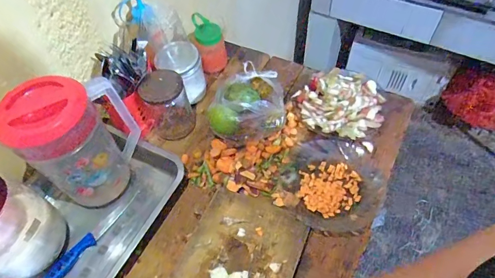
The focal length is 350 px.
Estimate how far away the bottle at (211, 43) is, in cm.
80.8
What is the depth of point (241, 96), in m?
0.660
